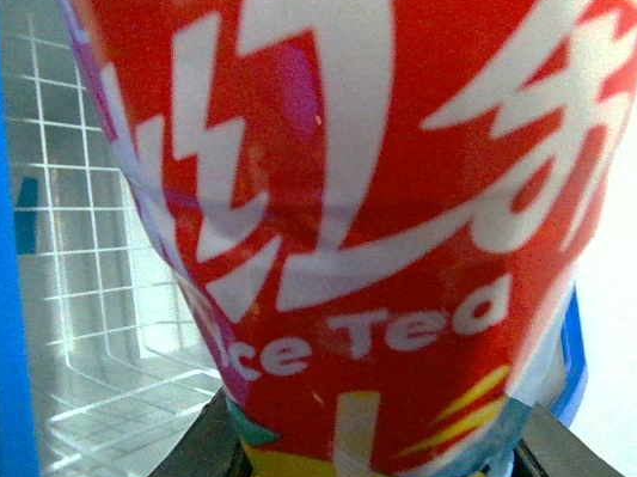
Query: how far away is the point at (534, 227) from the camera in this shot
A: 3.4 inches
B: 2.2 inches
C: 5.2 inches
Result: B
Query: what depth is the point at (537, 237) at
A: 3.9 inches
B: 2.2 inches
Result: B
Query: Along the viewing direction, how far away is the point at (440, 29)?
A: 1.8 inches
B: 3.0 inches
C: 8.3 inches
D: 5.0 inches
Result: A
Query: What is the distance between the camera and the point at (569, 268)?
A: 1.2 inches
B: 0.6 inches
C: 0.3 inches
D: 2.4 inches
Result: D
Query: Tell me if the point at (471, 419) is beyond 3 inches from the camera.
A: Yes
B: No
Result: B
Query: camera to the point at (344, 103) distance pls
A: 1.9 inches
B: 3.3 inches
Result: A
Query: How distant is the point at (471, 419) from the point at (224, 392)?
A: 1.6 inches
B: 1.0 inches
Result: A
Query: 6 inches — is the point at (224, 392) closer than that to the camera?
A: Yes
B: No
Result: A
